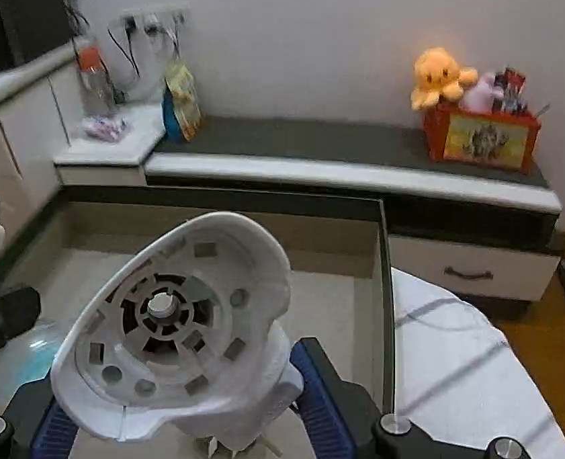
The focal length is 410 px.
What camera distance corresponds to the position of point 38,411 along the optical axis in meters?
0.073

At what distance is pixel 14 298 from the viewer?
12.4 centimetres

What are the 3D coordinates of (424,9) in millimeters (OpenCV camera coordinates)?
(438, -615, 1018)

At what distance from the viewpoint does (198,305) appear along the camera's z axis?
3.83 inches

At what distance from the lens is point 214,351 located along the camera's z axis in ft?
0.317

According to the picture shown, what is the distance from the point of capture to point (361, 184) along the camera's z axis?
98.7cm

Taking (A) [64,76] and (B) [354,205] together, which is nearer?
(B) [354,205]

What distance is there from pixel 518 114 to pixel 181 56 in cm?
102.8

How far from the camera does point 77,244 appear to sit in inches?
13.25

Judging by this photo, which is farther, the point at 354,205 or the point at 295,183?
the point at 295,183

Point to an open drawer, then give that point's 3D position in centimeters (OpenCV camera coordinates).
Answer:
(383, 306), at (6.2, 4.5, 24.1)

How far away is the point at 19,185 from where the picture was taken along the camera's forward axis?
0.946m

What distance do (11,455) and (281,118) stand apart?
1293 millimetres

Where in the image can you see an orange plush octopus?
(440, 71)

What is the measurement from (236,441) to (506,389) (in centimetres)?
21.1

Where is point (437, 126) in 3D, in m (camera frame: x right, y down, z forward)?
(0.424, -0.270, 1.038)

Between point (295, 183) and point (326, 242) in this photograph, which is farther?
point (295, 183)

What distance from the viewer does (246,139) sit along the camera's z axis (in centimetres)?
117.4

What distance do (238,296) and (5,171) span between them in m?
1.103
